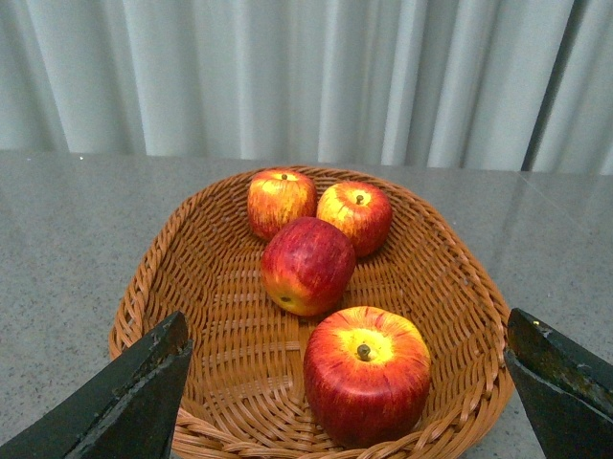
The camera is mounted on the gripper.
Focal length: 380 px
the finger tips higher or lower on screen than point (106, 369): Higher.
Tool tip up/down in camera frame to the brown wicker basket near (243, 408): Down.
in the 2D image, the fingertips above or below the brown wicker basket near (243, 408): Above.
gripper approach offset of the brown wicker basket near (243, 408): 0.068 meters.
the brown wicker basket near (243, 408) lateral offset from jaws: 0.046 meters to the left.
